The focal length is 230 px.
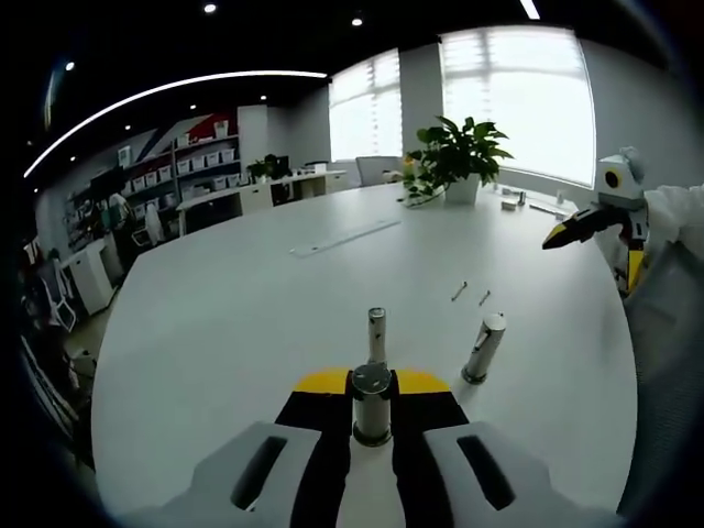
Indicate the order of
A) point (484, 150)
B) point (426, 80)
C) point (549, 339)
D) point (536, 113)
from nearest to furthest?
point (549, 339)
point (484, 150)
point (536, 113)
point (426, 80)

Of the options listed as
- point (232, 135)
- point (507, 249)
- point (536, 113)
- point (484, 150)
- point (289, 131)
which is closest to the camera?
point (507, 249)

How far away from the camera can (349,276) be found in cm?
36.3

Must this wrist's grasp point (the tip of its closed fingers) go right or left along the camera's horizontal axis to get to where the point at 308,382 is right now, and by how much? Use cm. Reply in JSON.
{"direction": "left", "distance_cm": 3.0}

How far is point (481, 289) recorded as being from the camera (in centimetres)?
31.1

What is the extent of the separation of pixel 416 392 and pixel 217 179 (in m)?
5.161

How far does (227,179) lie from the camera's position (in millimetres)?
3928

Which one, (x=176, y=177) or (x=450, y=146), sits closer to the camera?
(x=450, y=146)

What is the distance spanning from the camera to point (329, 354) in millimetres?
220

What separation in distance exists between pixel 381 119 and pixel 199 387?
370.7 cm

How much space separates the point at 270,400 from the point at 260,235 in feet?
1.664

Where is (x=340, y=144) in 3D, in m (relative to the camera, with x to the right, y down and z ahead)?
(-0.494, -2.257, 3.789)

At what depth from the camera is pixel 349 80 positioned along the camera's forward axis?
3.087 metres

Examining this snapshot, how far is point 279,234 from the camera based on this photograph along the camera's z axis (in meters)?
0.575

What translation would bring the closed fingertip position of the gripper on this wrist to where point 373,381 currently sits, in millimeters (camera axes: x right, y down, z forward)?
(-1, -4, -11)

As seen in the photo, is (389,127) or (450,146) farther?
(389,127)

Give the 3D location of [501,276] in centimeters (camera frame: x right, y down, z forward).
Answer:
(22.0, 1.3, 34.0)

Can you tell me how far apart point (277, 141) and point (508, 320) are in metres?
5.778

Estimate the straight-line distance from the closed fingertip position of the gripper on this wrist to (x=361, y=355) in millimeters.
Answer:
107

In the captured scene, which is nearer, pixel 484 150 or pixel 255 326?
pixel 255 326

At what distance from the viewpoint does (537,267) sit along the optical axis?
36.0 cm

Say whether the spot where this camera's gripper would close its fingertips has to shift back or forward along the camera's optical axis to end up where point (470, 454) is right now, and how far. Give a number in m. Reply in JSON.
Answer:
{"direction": "back", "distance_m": 0.070}

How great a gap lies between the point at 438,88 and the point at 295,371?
10.129 ft

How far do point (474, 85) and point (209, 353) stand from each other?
3.031 metres

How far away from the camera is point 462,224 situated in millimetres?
593

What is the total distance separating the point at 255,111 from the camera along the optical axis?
3.959 m

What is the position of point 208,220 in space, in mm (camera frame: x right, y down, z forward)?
(-2659, -810, 3177)
